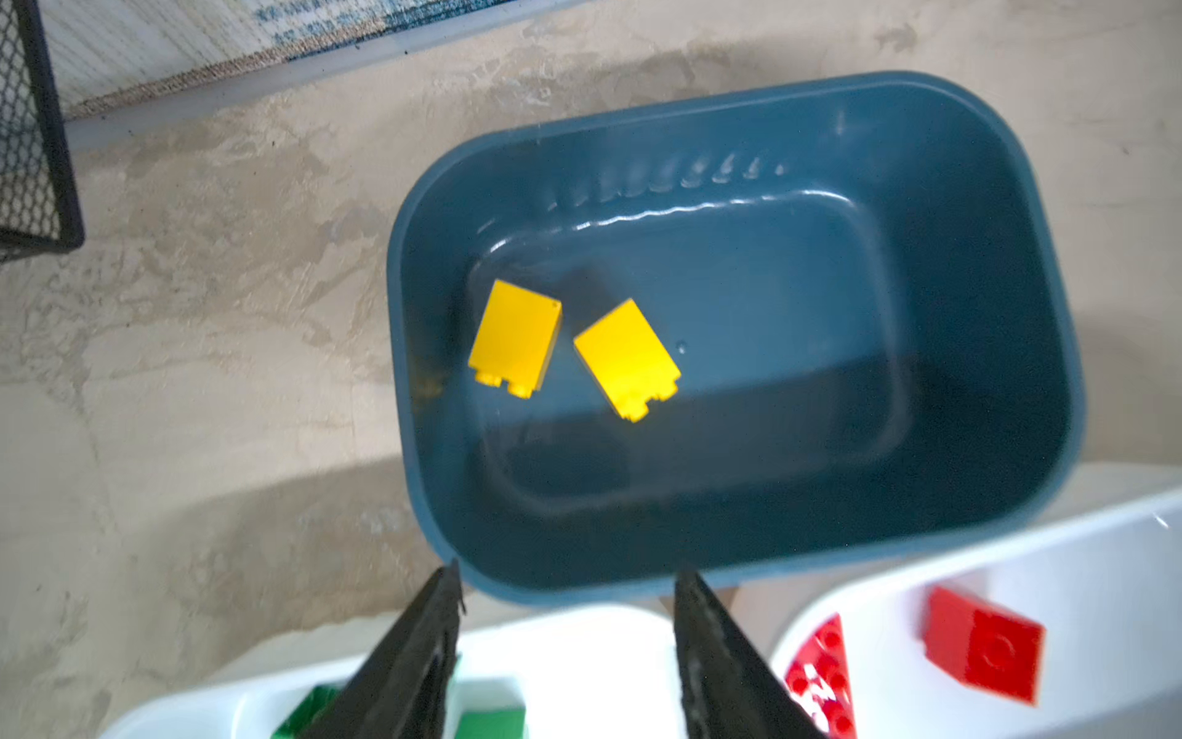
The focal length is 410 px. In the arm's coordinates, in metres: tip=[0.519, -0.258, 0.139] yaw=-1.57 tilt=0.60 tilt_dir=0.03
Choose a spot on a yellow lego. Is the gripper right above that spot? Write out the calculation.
Yellow lego: pixel (630, 363)
Spot straight below the gripper: (570, 502)
Error right in the image ~ 0.027 m
Error up in the image ~ 0.060 m
Image right, in the arm's axes = (cos(yaw), sin(yaw)) = (cos(-1.57), sin(-1.57)) = (0.001, -1.000)
Image up, in the arm's axes = (-sin(yaw), cos(yaw)) = (1.000, 0.001)
Move = error right * image right + error up * image up = 0.027 * (0.001, -1.000) + 0.060 * (1.000, 0.001) = (0.060, -0.027) m
Goal = tip + move = (0.519, -0.258) + (0.060, -0.027) = (0.579, -0.285) m
Length of the move = sqrt(0.060**2 + (-0.027)**2) = 0.066 m
Lined up (within 0.02 m)? 0.066 >= 0.02, so no
